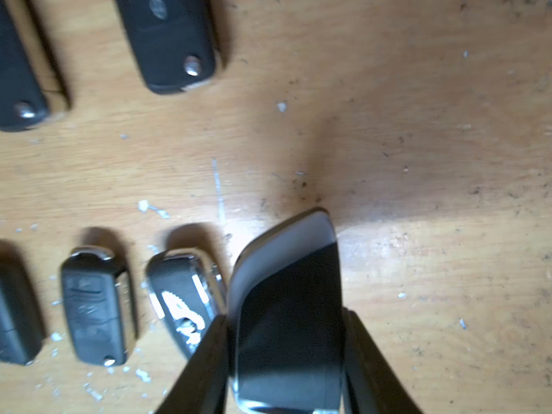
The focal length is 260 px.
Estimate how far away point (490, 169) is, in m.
0.112
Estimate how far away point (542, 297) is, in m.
0.125
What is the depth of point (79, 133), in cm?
12.8
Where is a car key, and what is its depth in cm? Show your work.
Location: (95, 279)
Edge pixels: (91, 245), (104, 365)
Span in pixels = √((104 - 91)² + (365 - 245)²) = 121 px
True span ≈ 6.6 cm
Depth = focal length · true span / span in pixels = 260 · 6.6 / 121 = 14.2 cm
